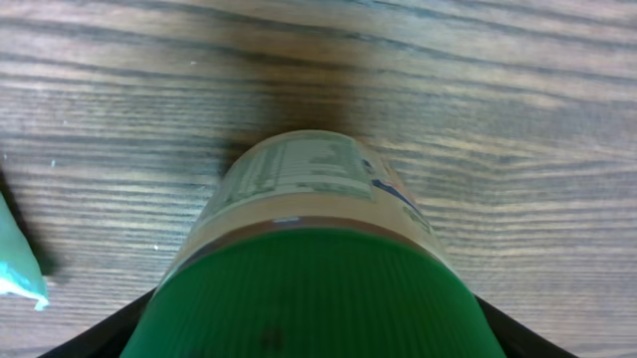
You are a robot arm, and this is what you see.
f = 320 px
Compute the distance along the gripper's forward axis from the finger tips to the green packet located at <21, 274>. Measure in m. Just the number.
0.016
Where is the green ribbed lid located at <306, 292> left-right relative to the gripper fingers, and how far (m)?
left 0.001
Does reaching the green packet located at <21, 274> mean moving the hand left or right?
left
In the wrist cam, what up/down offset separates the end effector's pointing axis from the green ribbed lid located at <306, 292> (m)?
up 0.034
